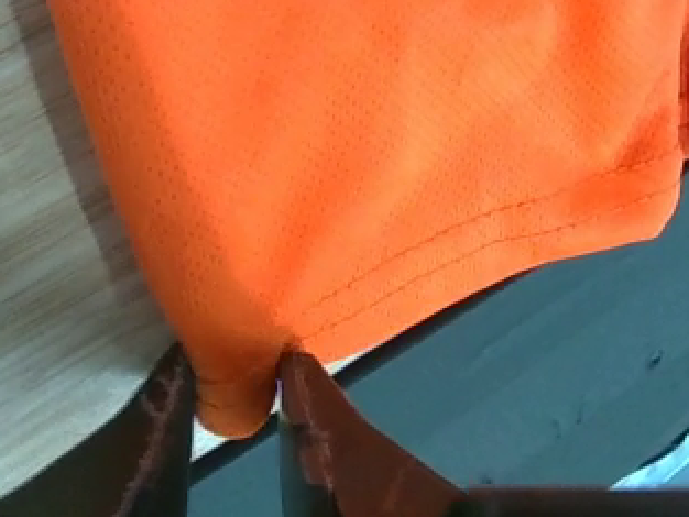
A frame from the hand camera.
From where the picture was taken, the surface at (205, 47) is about 11.4 centimetres away.
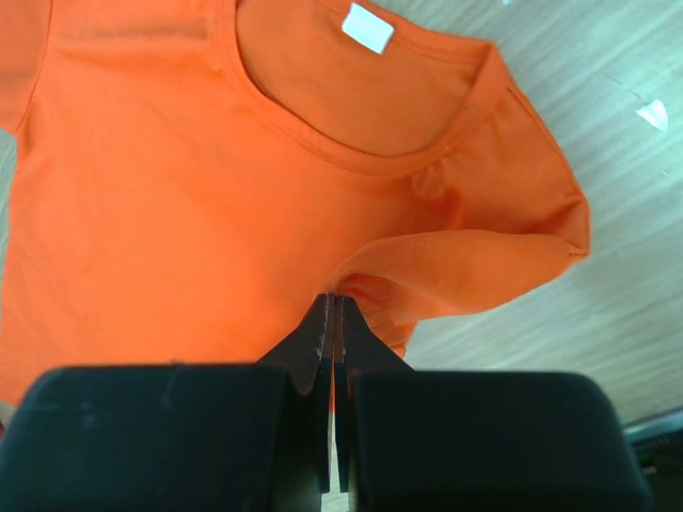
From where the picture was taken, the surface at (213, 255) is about 31.9 centimetres away.
